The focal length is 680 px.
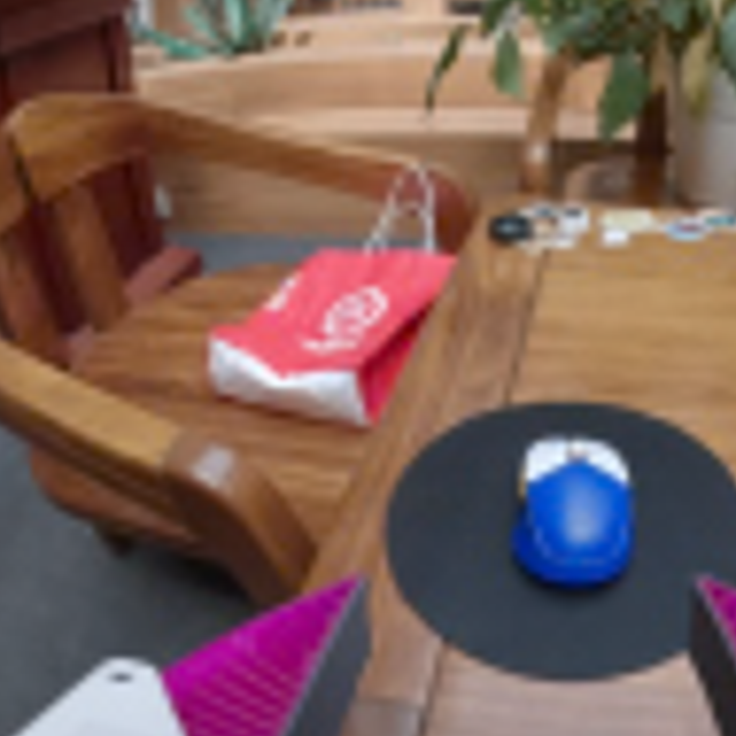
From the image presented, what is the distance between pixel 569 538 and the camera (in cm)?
32.7

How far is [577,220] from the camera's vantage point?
707 millimetres

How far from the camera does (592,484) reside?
338 mm

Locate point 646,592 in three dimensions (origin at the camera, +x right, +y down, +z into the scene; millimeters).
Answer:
(142, 121, 323)

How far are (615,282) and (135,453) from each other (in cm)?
43.9

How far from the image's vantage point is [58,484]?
73.7 centimetres

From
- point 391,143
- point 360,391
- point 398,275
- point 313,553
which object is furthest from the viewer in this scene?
point 391,143

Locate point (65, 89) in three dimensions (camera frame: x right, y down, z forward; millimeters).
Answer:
(-733, -611, 1352)

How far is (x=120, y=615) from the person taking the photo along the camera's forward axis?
1020mm

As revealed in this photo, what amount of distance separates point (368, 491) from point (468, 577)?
0.302 feet

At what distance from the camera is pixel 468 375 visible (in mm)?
503

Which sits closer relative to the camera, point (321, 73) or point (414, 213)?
point (414, 213)

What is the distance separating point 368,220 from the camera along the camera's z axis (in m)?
2.060

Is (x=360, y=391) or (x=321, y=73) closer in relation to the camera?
(x=360, y=391)

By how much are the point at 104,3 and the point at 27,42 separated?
0.270m

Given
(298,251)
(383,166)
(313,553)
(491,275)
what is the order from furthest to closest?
(298,251), (383,166), (491,275), (313,553)

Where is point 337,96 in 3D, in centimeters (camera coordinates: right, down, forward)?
(-14.1, -93.2, 223.7)

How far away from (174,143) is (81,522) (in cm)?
71.5

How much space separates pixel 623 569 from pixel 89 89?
5.136ft

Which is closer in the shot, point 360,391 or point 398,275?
point 360,391

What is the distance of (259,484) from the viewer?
1.609ft

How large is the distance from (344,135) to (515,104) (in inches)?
20.93

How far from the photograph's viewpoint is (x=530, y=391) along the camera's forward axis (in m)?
0.478
